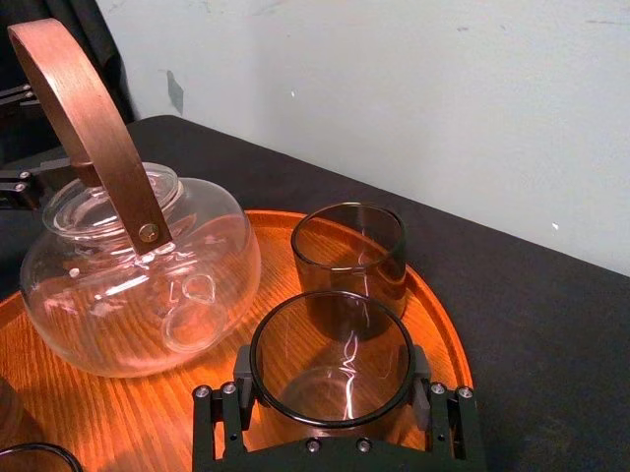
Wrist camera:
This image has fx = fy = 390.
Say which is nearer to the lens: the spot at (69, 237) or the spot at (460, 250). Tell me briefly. The spot at (69, 237) is closer to the camera.
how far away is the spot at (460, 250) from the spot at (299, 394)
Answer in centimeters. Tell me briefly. It's about 17.2 cm.
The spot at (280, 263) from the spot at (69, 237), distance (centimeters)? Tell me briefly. Roughly 14.6 cm.
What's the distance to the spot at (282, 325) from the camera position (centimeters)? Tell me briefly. It's 18.3 cm away.
